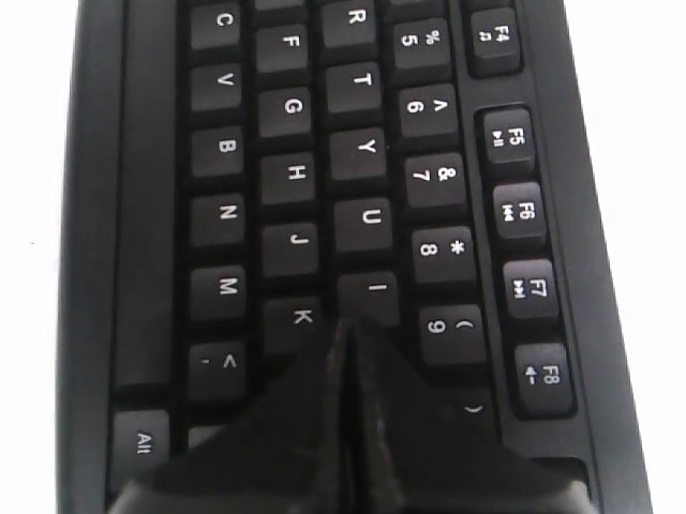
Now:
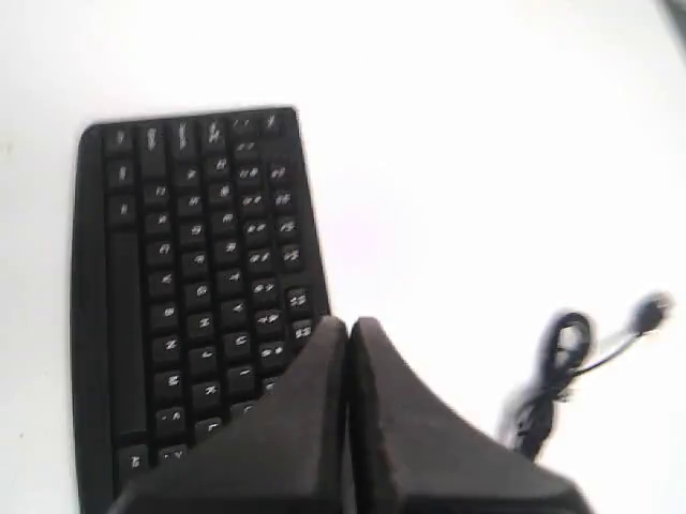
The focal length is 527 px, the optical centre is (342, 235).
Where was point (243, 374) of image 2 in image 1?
[375, 290]
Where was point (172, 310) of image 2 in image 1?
[233, 143]
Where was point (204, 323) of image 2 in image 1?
[296, 174]
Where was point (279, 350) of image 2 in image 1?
[458, 247]
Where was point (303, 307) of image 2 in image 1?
[520, 154]
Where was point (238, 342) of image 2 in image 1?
[366, 219]
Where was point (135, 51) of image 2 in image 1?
out of view
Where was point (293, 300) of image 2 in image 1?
[495, 136]
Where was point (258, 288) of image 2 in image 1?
[414, 107]
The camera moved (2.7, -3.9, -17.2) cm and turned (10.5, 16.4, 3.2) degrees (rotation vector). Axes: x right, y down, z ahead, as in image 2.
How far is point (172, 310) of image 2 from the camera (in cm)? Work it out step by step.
In image 1: (233, 143)
Lens distortion: small
Without the rotation = (233, 143) rotated by (-10.5, -16.4, -3.2) degrees = (61, 248)
Parallax in x = 61 - 172 = -111 px
Pixels from centre = 61 - 342 = -281 px
Depth = (focal length * move right - pixels from centre * move ahead) / parallax = (527 * 2.7 - (-281) * (-17.2)) / (-111) = (1422.9 - 4833.2) / (-111) = -3410.3 / (-111) = 30.7 cm
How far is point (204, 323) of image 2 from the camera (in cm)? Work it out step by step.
In image 1: (296, 174)
Lens distortion: small
Without the rotation = (296, 174) rotated by (-10.5, -16.4, -3.2) degrees = (135, 278)
Parallax in x = 135 - 204 = -69 px
Pixels from centre = 135 - 342 = -207 px
Depth = (focal length * move right - pixels from centre * move ahead) / parallax = (527 * 2.7 - (-207) * (-17.2)) / (-69) = (1422.9 - 3560.4) / (-69) = -2137.5 / (-69) = 31.0 cm
